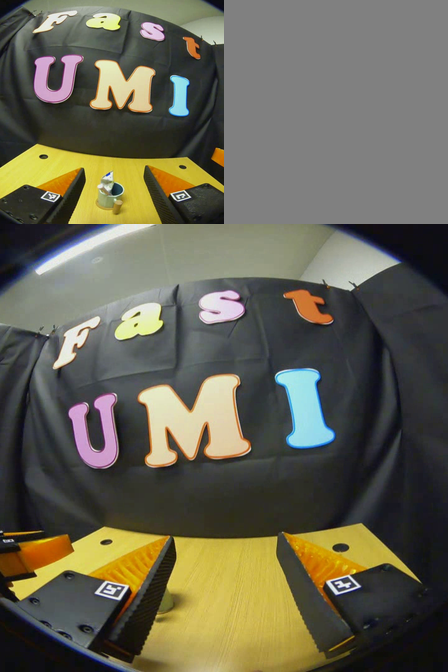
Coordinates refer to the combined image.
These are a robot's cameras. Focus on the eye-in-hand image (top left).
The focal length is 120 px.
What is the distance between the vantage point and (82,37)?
0.536 meters

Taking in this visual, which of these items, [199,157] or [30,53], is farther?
[199,157]

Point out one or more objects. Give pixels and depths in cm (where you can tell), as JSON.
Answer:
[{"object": "round coaster", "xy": [100, 205], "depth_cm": 26.1}, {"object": "wooden desktop", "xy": [133, 189], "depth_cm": 38.6}, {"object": "toothpaste tube", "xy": [108, 183]}]

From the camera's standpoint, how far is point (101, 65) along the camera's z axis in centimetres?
57.7

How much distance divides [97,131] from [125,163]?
10.89 inches

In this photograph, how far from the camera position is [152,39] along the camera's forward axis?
1.915 feet

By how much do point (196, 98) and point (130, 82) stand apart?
0.504 metres

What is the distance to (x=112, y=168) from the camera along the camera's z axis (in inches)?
21.94

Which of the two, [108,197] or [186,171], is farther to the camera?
[186,171]

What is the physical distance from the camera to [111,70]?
58.8cm

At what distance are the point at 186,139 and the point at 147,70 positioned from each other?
620mm

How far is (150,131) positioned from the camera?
0.672 metres

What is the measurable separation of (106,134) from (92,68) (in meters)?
0.431

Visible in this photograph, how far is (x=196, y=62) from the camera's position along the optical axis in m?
0.620

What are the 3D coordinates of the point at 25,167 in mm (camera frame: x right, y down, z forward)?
(-433, 299, 380)

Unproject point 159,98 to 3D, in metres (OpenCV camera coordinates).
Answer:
(0.282, -0.094, 0.647)

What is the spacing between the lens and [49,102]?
1.920 ft

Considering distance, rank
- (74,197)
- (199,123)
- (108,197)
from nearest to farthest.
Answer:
(74,197) < (108,197) < (199,123)
